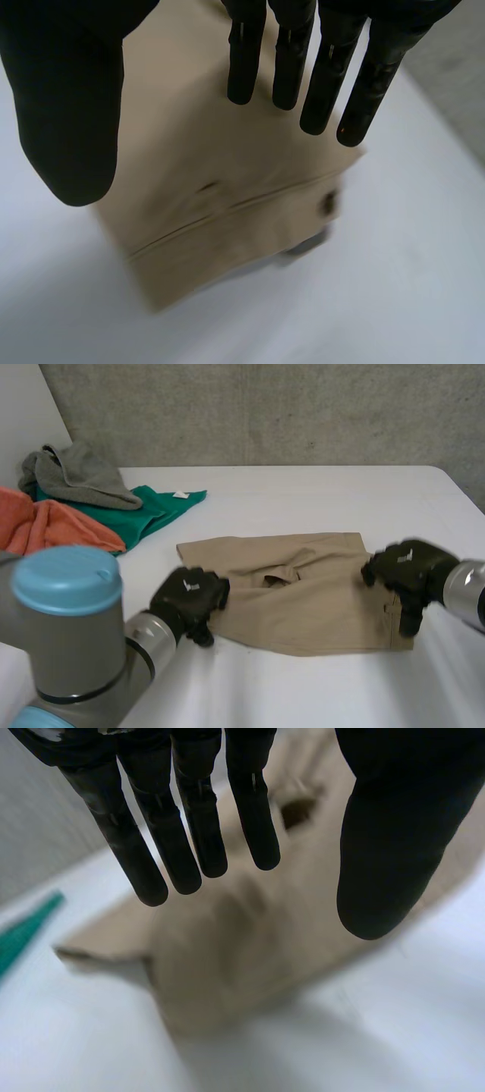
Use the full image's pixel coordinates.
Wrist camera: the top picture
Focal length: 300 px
point 446,124 z distance from camera (centimetres): 61.9
sensor-to-point 398,334 distance (centimetres): 29.0
point 128,133 depth (centimetres): 24.8
